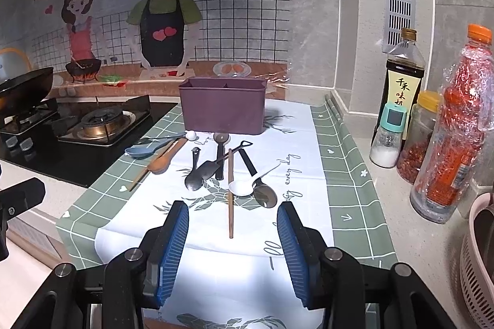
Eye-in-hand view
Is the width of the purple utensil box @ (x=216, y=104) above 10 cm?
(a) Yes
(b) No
a
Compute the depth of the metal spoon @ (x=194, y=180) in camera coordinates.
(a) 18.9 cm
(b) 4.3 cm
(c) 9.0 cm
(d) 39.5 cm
d
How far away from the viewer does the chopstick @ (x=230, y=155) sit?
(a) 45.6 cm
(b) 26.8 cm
a
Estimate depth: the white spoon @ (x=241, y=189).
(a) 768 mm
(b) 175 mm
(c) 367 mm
c
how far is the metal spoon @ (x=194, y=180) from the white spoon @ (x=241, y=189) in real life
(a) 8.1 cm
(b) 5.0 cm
a
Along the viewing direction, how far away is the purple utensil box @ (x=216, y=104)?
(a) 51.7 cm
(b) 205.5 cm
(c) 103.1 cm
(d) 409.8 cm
a
